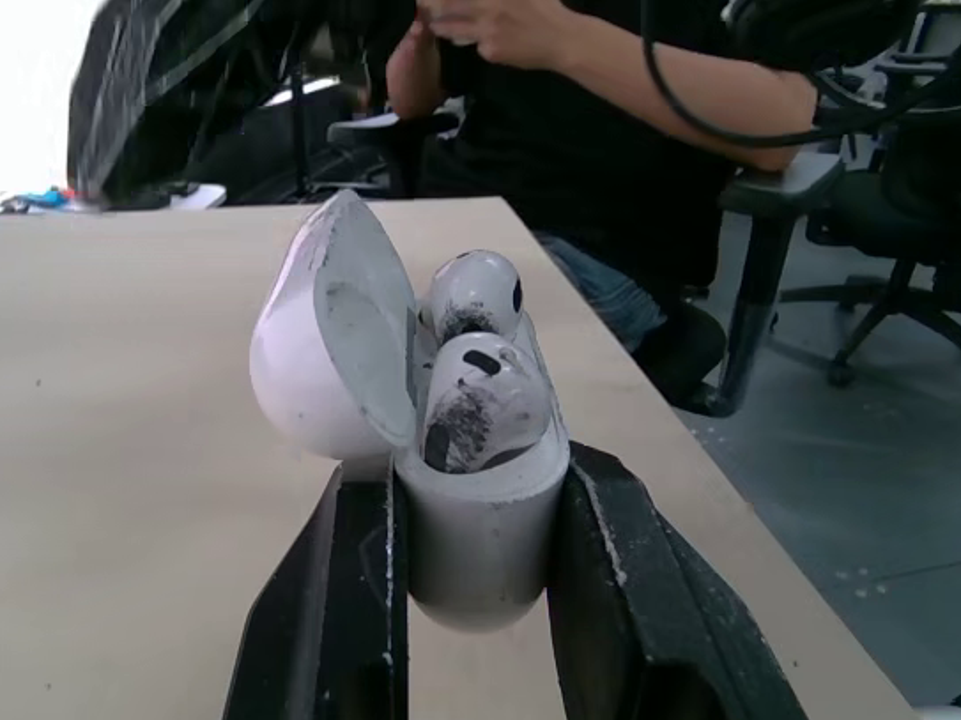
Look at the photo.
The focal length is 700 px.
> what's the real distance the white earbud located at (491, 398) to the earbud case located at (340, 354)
1.7 centimeters
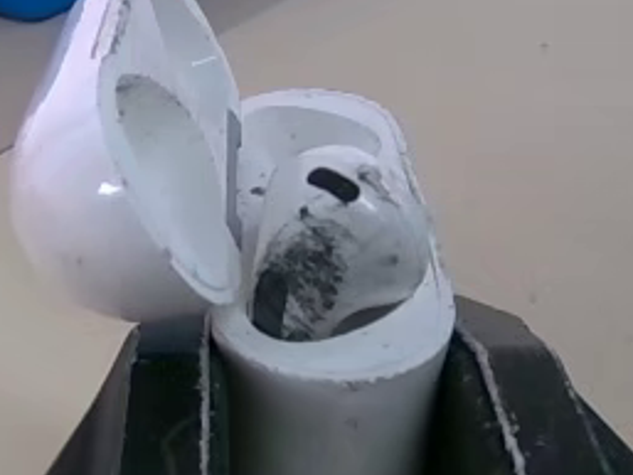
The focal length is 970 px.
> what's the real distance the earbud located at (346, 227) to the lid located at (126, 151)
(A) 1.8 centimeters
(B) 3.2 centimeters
A
